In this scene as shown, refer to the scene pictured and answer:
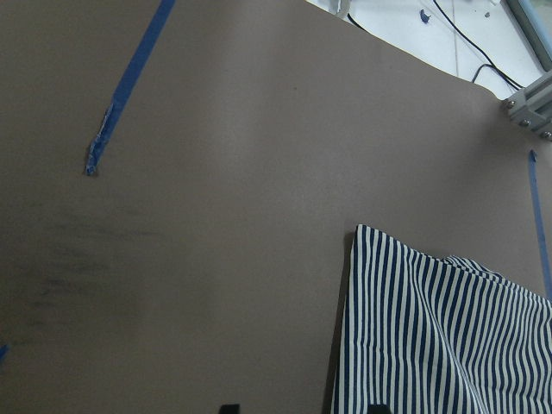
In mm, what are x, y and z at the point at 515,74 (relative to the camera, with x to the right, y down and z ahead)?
(427, -241, 715)

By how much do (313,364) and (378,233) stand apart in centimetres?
11.4

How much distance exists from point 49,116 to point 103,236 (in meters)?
0.086

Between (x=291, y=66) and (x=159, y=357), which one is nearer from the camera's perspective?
(x=159, y=357)

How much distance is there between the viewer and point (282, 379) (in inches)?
9.56

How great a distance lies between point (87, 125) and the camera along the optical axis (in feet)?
0.848

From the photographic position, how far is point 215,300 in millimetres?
246

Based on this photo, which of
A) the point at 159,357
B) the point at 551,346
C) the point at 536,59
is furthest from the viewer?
the point at 536,59

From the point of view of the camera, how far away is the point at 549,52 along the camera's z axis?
761mm

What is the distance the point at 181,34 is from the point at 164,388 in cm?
25.7

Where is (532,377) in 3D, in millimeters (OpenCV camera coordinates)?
(204, 134, 317)

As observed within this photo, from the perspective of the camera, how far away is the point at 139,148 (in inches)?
10.47

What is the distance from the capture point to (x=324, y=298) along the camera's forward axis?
27.5 centimetres

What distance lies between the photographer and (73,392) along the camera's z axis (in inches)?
7.90

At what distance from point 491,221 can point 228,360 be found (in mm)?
278

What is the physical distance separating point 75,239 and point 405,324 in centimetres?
22.6

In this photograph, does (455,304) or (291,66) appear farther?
(291,66)

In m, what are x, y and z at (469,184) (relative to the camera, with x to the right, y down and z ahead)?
(0.184, -0.024, 0.382)

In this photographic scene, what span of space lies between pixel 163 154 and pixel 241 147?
5.7 cm

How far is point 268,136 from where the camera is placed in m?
0.312

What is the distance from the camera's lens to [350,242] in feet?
0.992

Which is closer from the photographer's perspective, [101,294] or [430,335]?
[101,294]

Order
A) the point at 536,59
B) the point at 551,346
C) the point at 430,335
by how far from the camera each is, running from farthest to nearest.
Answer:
the point at 536,59
the point at 551,346
the point at 430,335
